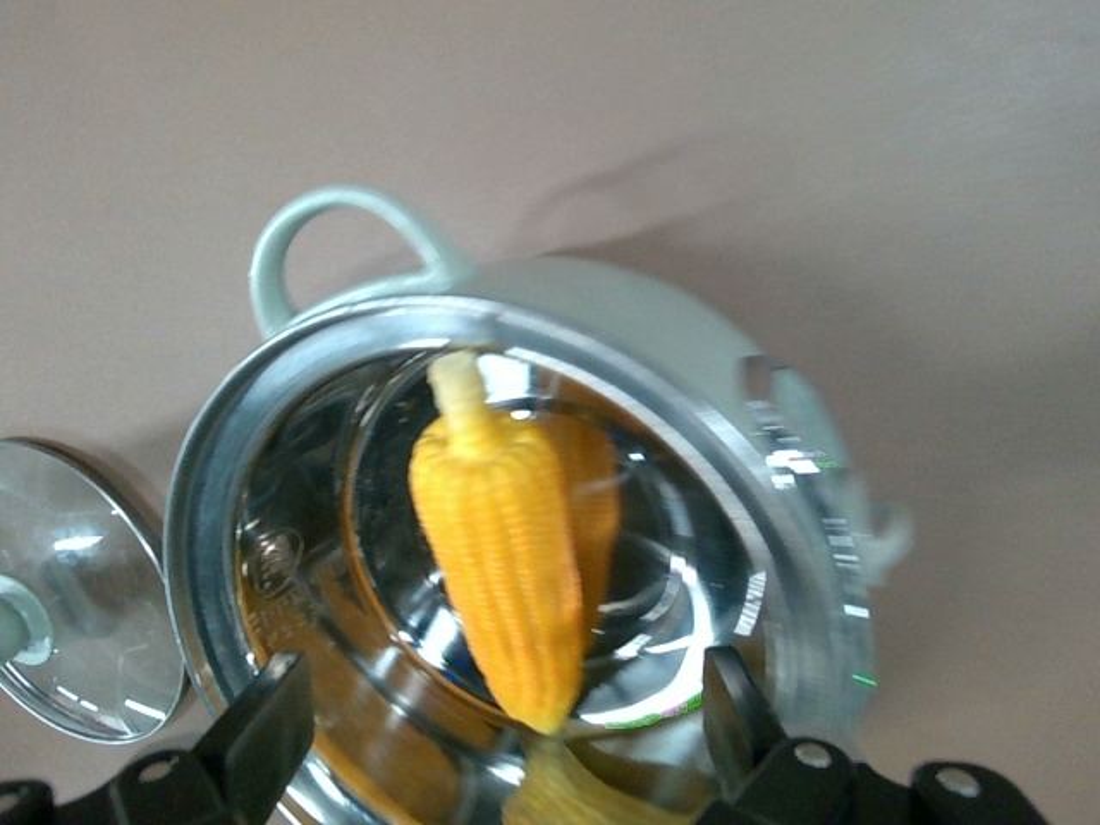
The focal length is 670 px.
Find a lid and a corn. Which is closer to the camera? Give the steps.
Lid: pixel (90, 653), depth ≈ 44.4 cm
Corn: pixel (487, 485), depth ≈ 22.2 cm
Compare the depths: 22.2 < 44.4
Answer: corn
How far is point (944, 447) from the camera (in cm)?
27.8
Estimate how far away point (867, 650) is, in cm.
19.0
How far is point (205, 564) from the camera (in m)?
0.244
